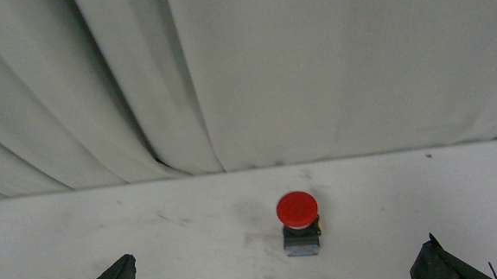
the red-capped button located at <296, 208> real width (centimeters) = 3.6
